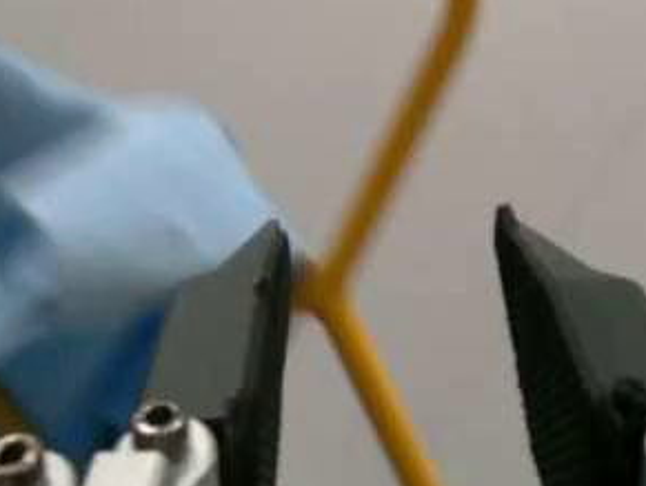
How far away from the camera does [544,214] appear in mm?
719

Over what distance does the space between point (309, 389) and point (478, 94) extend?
0.995ft

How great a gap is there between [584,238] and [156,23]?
20.23 inches

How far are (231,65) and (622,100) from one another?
0.422 meters

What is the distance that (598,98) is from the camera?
74.9 cm

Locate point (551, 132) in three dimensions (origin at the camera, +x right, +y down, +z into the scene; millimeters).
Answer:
(238, -86, 748)

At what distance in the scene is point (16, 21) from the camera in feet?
3.017

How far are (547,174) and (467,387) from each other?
189mm

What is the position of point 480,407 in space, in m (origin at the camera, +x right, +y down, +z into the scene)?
(0.147, 0.115, 0.662)

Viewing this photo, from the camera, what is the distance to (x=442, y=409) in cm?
66.8

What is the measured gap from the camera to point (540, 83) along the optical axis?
0.772 metres

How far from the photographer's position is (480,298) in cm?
70.0

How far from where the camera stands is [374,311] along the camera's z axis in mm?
714

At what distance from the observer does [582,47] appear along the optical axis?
2.521 feet

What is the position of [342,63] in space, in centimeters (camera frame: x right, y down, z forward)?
(2.3, -15.1, 82.0)

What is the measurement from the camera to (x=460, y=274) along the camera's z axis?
71.3 cm
